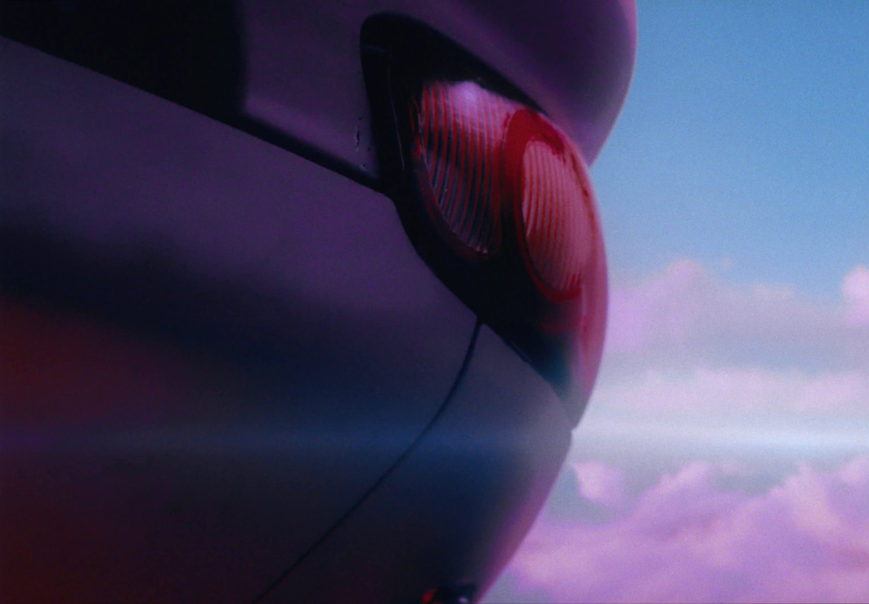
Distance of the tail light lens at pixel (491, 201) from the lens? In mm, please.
Looks like 771 mm.
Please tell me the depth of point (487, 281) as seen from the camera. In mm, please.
Somewhere near 765 mm.
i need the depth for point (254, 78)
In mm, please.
Somewhere near 666 mm.
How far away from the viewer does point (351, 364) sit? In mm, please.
It's 694 mm away.
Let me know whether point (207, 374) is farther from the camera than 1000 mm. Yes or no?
No
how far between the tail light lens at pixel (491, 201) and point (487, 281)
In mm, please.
70 mm or so.
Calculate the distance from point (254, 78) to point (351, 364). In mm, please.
230 mm or so.
